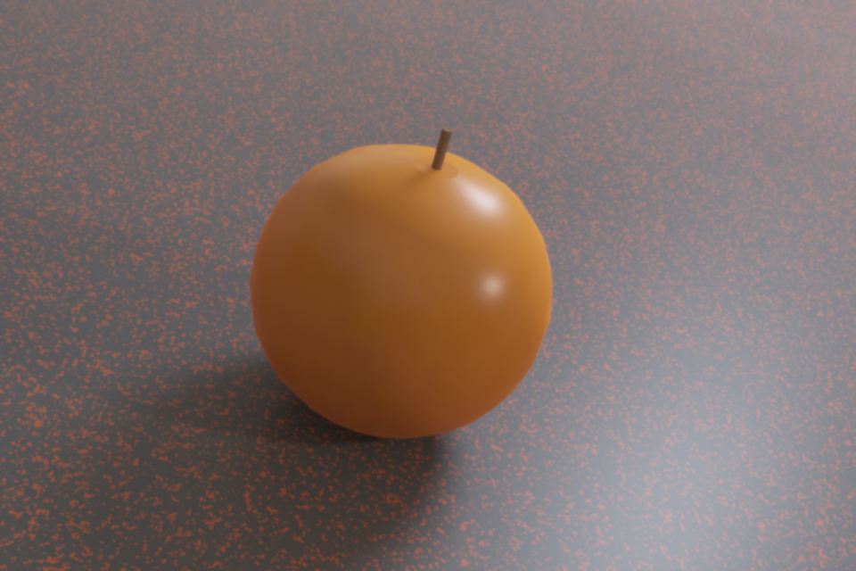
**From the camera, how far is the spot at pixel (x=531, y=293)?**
28.8 centimeters.

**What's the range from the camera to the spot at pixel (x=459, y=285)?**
27.4 centimeters.

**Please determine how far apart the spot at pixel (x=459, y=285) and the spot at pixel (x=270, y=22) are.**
30.4 centimeters.

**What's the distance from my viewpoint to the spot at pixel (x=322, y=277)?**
27.5 centimeters.

